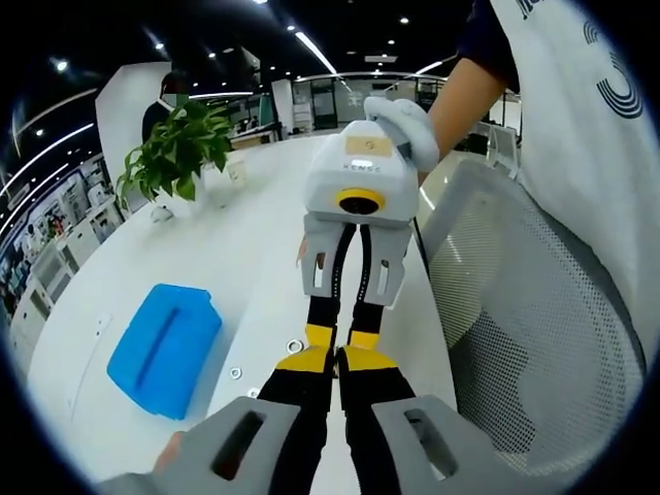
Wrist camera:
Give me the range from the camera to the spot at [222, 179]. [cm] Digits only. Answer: 82.1
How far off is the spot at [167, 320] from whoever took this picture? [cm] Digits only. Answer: 24.8
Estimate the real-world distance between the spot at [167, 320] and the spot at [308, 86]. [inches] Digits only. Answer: 259.2
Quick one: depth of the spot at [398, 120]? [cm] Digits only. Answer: 10.5
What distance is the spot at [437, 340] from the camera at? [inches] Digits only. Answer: 8.1
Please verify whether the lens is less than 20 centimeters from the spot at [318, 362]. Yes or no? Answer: yes
